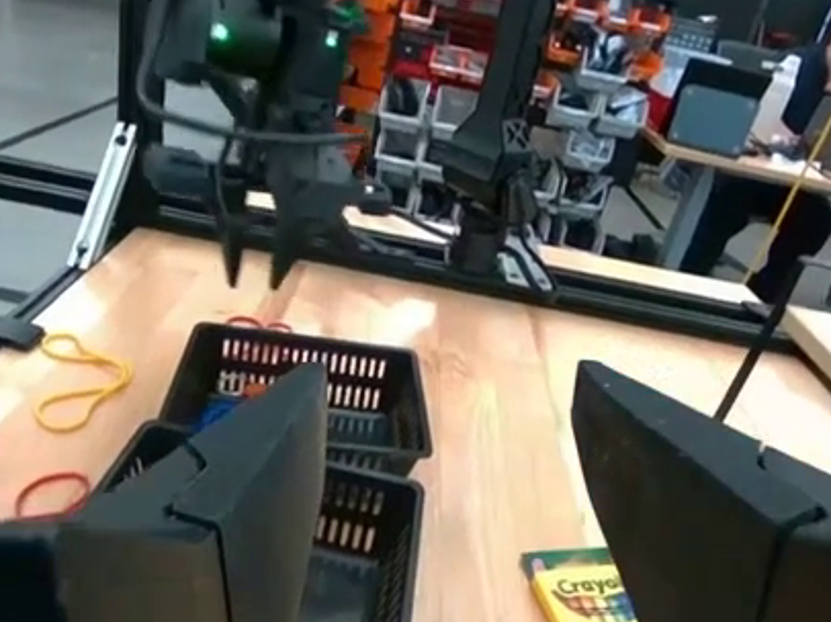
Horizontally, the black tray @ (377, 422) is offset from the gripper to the left.
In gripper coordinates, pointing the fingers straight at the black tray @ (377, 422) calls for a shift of 1.6 centimetres to the left and 21.0 centimetres down.
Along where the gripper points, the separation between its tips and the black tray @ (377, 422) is 31.2 centimetres.
